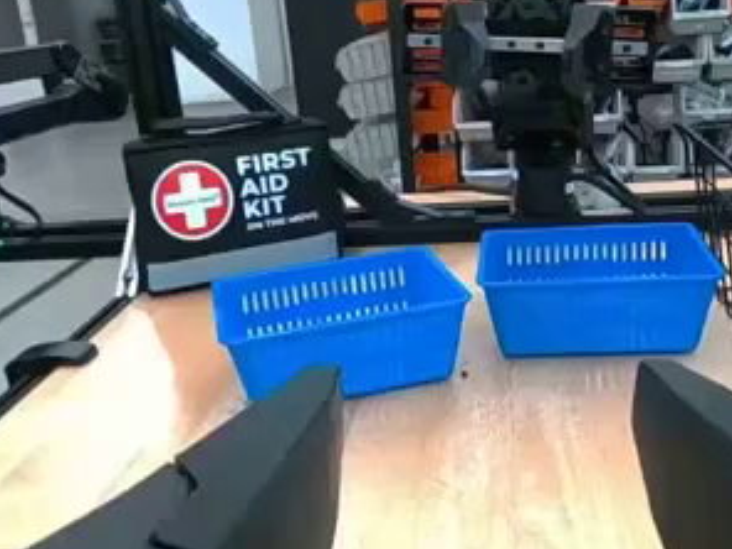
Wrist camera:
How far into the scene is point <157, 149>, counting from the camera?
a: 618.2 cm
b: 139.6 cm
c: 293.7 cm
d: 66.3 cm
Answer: d
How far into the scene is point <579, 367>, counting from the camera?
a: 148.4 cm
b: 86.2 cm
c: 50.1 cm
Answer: c
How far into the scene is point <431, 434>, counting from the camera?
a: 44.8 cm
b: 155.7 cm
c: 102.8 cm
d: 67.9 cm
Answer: a
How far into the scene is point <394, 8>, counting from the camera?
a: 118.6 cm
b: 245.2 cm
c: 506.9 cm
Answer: b
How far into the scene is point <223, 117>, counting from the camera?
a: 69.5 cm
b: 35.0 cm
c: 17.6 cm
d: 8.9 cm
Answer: a
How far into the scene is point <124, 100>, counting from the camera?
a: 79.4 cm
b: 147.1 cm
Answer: a
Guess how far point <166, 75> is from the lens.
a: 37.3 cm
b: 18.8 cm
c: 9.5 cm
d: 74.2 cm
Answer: d
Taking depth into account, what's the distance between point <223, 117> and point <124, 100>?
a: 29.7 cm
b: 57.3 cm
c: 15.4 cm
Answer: c
